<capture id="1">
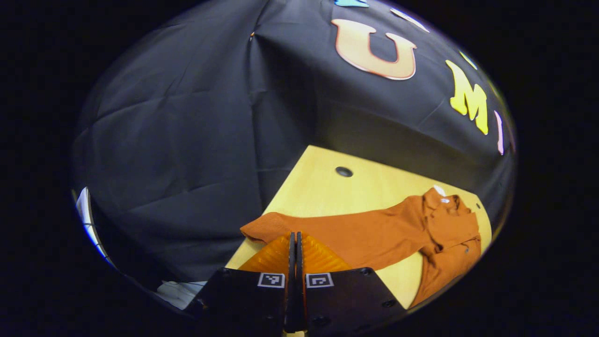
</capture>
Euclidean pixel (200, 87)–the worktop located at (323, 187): 46.4 cm.
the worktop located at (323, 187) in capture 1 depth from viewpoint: 33.5 cm.
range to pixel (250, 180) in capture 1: 56.8 cm.
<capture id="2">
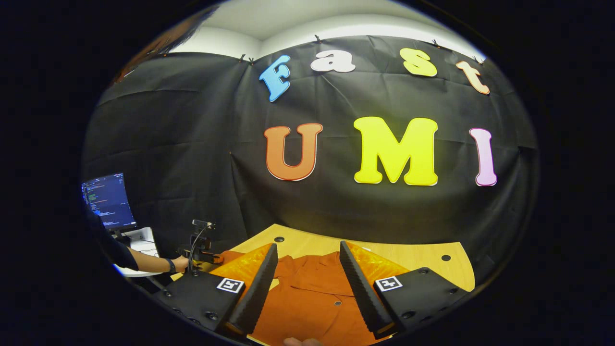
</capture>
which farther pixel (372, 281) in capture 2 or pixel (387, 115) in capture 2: Pixel (387, 115) in capture 2.
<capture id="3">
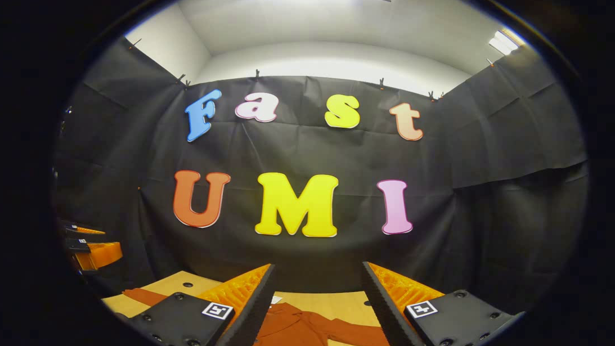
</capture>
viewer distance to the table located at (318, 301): 58.3 cm.
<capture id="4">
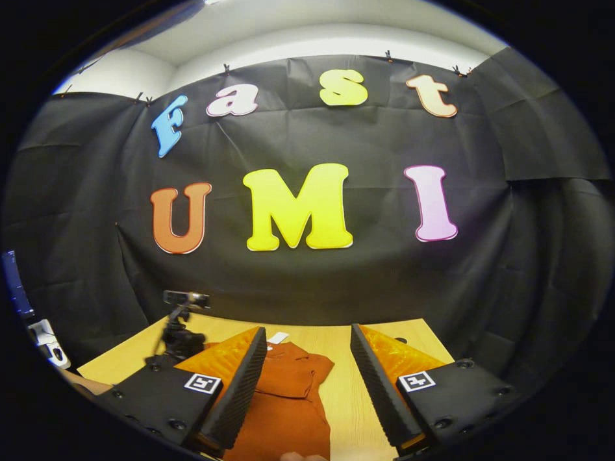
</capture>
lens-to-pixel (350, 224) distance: 65.9 cm.
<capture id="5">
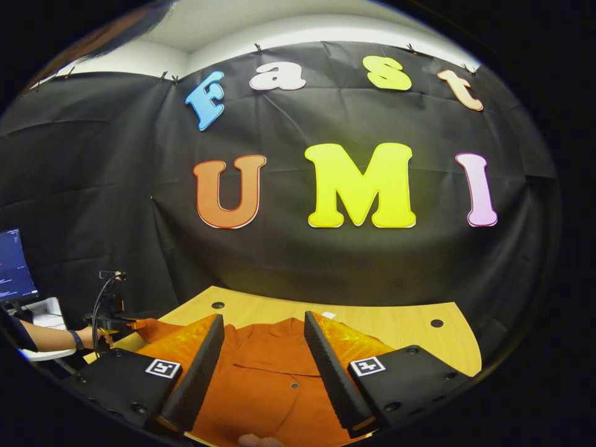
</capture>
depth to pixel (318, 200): 65.7 cm.
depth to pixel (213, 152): 71.1 cm.
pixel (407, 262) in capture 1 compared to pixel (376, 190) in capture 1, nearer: Pixel (407, 262) in capture 1.
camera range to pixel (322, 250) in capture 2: 64.0 cm.
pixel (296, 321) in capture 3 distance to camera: 41.7 cm.
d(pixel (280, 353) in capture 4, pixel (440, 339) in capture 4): 68.3 cm.
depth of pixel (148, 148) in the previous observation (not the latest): 71.8 cm.
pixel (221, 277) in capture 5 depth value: 79.0 cm.
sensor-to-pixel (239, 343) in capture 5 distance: 47.5 cm.
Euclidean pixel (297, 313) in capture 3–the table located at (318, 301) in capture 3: 14.6 cm.
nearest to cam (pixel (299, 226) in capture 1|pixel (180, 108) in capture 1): Pixel (299, 226) in capture 1.
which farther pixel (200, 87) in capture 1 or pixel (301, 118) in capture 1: Pixel (301, 118) in capture 1.
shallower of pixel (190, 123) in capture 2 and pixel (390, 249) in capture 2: Pixel (390, 249) in capture 2.
